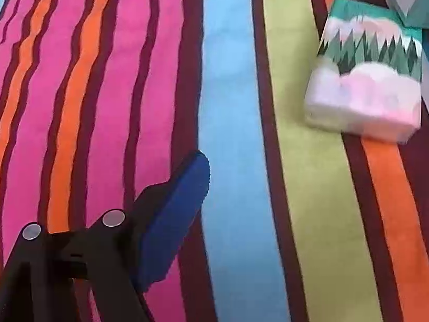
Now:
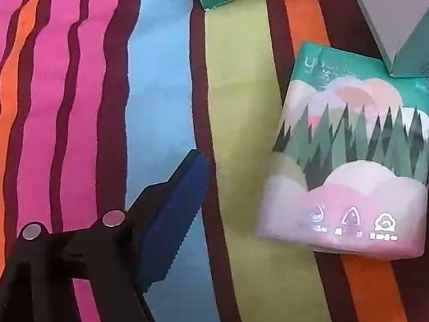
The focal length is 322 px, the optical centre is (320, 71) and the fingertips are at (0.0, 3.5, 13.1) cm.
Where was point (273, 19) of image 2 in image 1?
out of view
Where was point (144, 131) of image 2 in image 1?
[216, 59]
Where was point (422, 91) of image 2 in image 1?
[420, 35]
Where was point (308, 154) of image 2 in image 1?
[340, 56]
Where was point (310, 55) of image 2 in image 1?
[340, 3]
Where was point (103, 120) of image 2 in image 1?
[183, 52]
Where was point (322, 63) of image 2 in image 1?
[348, 7]
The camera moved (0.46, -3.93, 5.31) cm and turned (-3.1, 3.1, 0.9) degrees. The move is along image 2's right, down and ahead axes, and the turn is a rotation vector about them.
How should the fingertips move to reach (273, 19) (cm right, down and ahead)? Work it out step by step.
Match in image 1: out of view, so can't triangulate
Estimated depth: about 14.7 cm
Right of the camera = (x - centre x) * depth / focal length = (273 - 320) * 14.7 / 322 = -2.1 cm
Down from the camera = (y - centre y) * depth / focal length = (19 - 71) * 14.7 / 322 = -2.4 cm
From the fingertips = (right, down, depth) - fingertips = (-2.1, -2.4, 14.7) - (0.0, 3.5, 13.1) = (-2.1, -5.9, 1.6) cm
Between the fingers? no
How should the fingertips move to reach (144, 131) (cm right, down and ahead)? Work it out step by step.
Match in image 1: (216, 59)
Lens distortion: too large to triangulate
Estimated depth: about 11.3 cm
Right of the camera: about -7.0 cm
Down from the camera: about 2.4 cm
From the fingertips = (right, down, depth) - fingertips = (-7.0, 2.4, 11.3) - (0.0, 3.5, 13.1) = (-7.0, -1.1, -1.8) cm
Between the fingers? no
